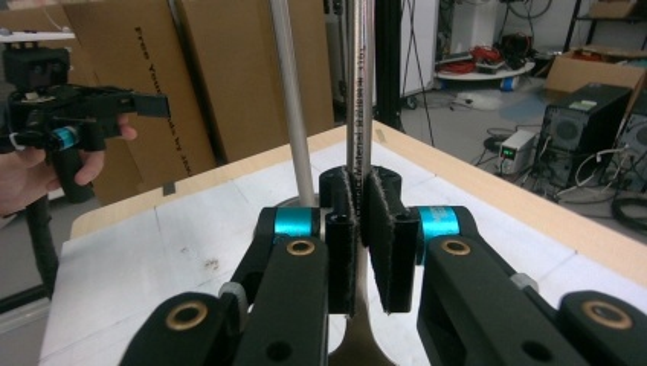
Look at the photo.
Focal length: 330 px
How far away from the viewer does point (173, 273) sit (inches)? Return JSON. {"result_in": 15}
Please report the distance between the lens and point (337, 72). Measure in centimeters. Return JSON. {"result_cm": 227}
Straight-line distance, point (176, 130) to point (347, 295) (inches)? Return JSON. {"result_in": 64}
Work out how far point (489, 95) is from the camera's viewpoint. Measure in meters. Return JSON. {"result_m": 2.61}
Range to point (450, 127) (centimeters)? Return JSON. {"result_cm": 220}
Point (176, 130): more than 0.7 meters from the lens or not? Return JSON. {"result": true}
